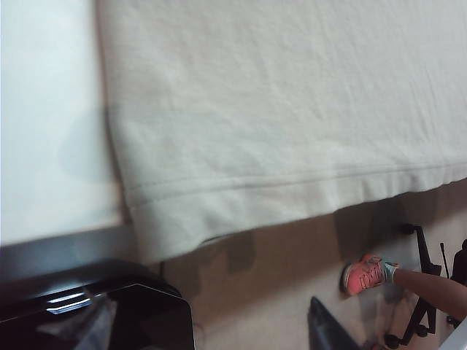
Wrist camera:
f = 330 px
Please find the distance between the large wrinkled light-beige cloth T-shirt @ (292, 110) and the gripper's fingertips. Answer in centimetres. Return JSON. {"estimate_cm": 11.8}
